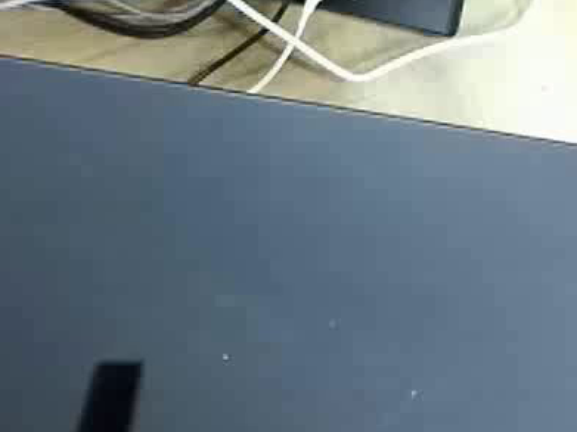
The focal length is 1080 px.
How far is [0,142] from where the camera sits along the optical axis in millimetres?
517

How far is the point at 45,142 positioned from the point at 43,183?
20mm

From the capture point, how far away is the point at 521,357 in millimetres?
565

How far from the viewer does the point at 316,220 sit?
21.38 inches

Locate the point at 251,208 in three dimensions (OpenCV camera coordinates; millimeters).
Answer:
(-19, -3, 538)

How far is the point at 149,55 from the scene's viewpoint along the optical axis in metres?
1.286

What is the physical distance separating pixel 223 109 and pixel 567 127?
929mm

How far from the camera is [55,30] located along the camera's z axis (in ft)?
4.169

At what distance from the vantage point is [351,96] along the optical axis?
4.375 feet

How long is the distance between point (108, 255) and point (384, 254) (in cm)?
13.8

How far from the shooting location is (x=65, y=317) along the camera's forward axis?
1.730ft

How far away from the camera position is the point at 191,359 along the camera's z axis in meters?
0.538

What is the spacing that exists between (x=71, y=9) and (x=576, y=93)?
627 mm

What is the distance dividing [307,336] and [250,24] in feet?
2.647

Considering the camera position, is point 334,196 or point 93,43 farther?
point 93,43

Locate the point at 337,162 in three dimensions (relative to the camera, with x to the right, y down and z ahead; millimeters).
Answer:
(24, -26, 542)

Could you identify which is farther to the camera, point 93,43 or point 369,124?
point 93,43

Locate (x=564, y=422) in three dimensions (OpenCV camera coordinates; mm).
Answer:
(145, 109, 571)

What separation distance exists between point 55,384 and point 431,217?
0.206 m

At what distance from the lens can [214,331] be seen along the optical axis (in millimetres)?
539

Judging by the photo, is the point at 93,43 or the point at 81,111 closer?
the point at 81,111
